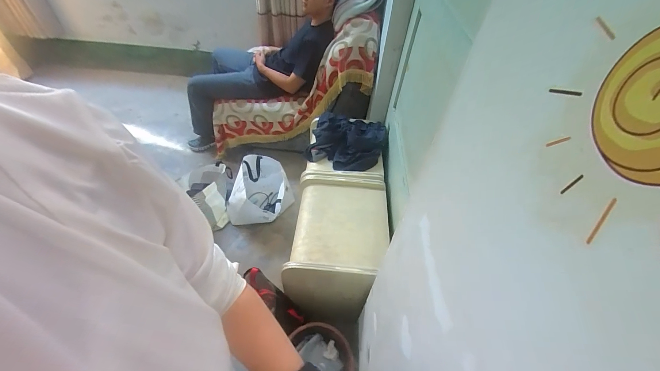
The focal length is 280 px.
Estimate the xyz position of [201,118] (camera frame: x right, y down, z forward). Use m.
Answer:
(-0.856, -0.448, 1.857)

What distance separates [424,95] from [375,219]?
1.930 ft

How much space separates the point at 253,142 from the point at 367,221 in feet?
4.024

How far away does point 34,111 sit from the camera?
0.135 m

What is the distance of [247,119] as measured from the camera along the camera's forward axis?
5.869 ft

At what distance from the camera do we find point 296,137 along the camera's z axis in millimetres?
1904

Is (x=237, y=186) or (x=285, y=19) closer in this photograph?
(x=237, y=186)

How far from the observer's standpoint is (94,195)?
0.149m

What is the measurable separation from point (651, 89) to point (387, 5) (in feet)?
3.841

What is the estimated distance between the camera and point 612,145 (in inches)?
6.14

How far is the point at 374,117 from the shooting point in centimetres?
157.3

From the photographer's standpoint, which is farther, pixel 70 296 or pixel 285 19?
pixel 285 19

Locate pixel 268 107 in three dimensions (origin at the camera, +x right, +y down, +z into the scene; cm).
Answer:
(-38.3, -48.5, 173.8)

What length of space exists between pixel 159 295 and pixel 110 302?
0.029 metres

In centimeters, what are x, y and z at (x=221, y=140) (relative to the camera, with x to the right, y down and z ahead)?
(-73.7, -30.4, 190.0)

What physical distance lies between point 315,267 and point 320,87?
3.513ft

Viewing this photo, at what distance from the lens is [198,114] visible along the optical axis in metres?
1.832

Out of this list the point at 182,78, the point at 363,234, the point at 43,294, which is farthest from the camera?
the point at 182,78

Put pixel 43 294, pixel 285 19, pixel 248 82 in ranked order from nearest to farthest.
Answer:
pixel 43 294 → pixel 248 82 → pixel 285 19

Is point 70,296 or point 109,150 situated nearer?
point 70,296

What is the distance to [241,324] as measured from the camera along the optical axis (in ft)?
1.066

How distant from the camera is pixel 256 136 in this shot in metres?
1.915

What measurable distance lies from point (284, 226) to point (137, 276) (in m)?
1.565
